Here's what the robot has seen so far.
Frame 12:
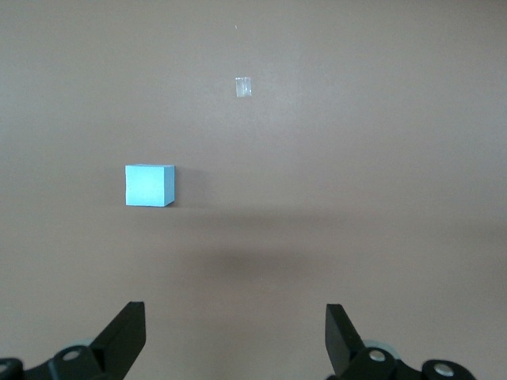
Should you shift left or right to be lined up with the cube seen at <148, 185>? Left.
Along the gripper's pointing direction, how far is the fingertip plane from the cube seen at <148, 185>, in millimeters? 312 mm.
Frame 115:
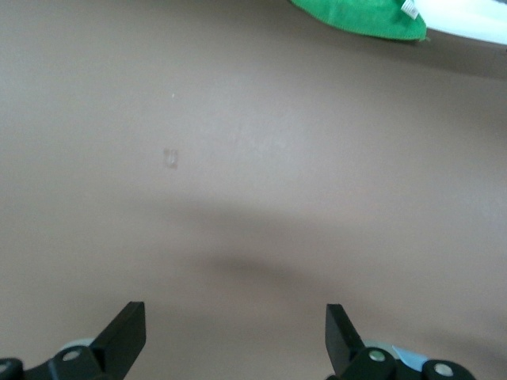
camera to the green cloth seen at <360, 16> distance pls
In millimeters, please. 425 mm.
